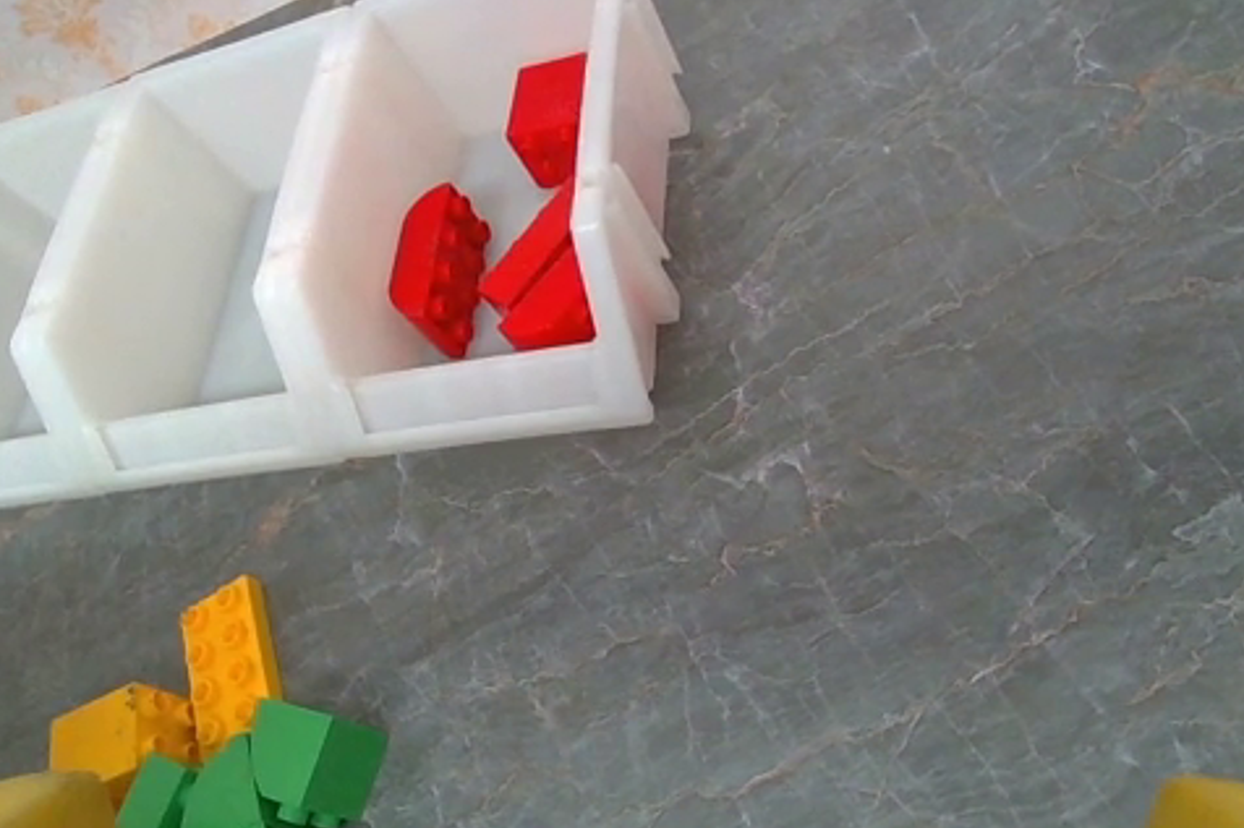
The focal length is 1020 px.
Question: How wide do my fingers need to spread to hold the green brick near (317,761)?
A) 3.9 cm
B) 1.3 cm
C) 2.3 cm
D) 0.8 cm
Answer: A

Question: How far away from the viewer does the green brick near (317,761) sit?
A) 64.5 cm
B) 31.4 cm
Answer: B

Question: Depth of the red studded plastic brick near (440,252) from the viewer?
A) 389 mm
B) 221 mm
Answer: A

